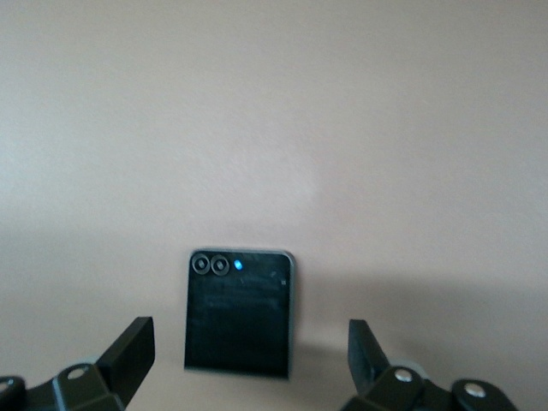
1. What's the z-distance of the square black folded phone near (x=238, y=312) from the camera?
Around 22 cm
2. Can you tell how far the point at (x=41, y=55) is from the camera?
Around 27 cm
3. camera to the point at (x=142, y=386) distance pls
Around 24 cm
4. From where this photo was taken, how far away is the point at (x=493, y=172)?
Around 21 cm
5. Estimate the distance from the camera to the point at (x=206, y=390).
Around 23 cm
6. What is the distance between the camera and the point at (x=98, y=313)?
Around 25 cm
